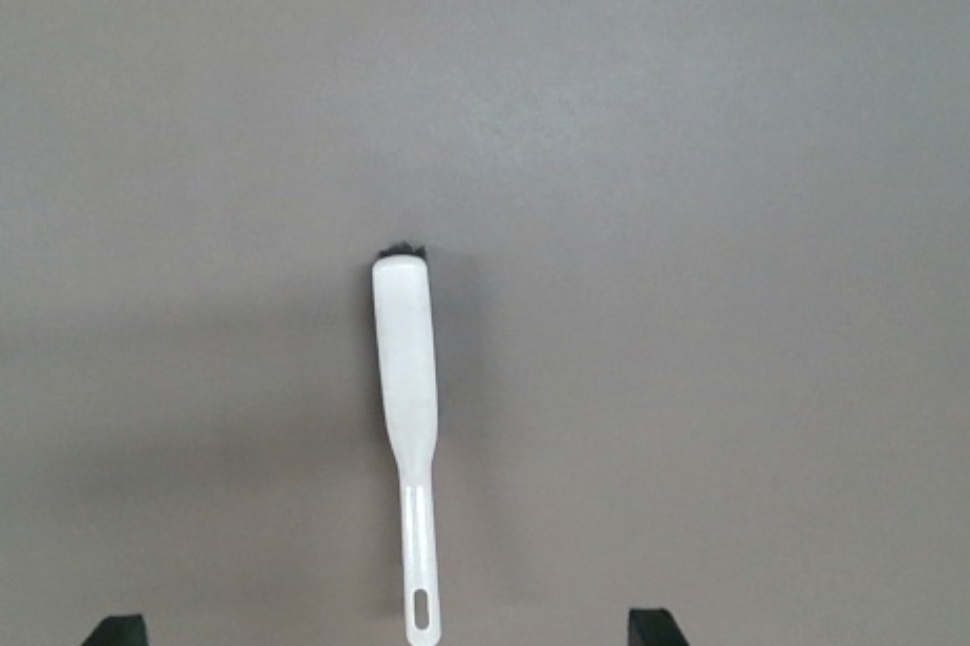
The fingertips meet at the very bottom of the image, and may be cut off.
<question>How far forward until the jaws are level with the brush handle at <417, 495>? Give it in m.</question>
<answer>around 0.416 metres</answer>
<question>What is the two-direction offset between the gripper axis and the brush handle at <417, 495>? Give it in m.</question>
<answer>left 0.004 metres, then down 0.109 metres</answer>
